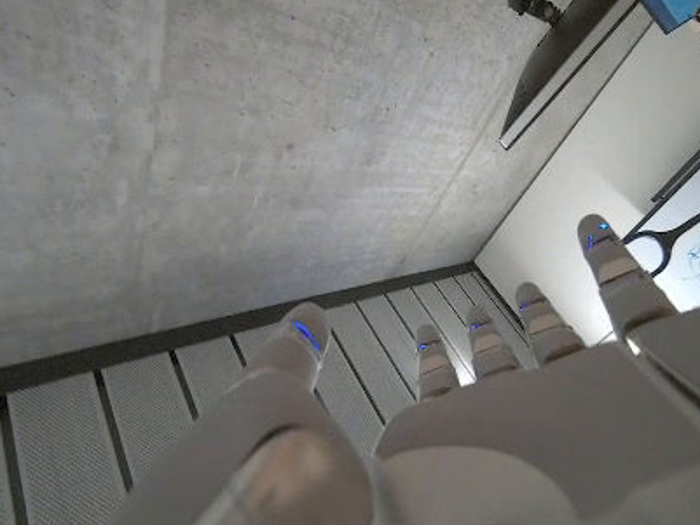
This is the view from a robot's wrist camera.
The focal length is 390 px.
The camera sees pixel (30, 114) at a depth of 84.2cm.
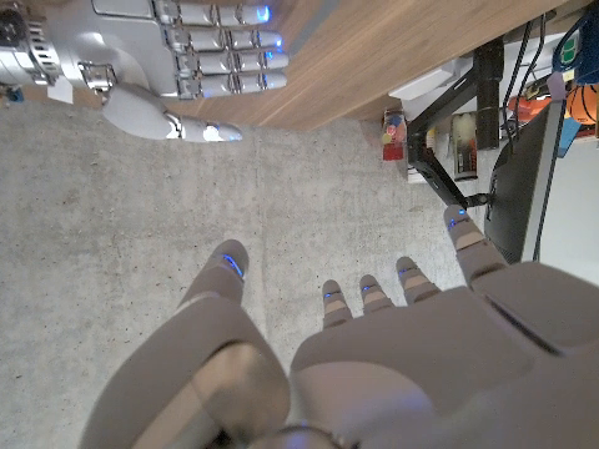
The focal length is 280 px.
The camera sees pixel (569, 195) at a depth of 158.7cm.
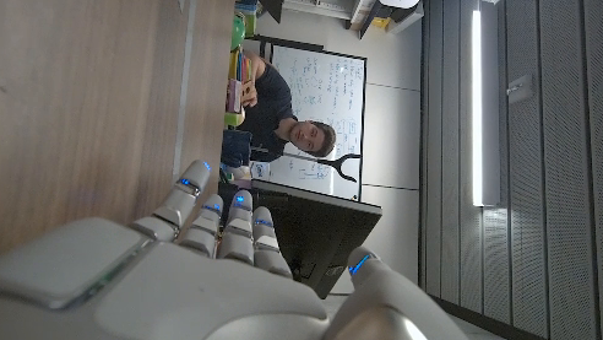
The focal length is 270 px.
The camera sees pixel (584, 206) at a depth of 127.1cm.
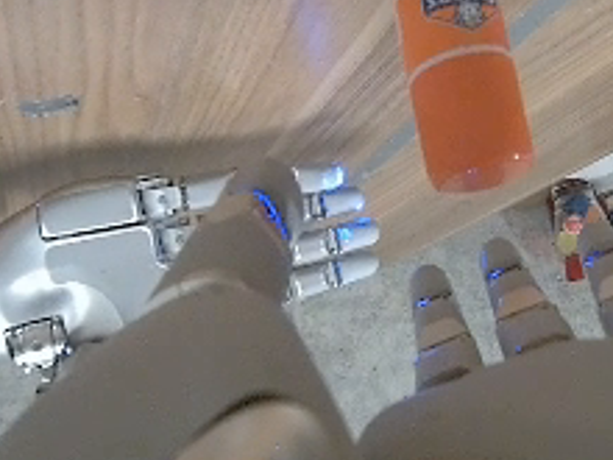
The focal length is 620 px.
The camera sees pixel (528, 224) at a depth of 101.9cm.
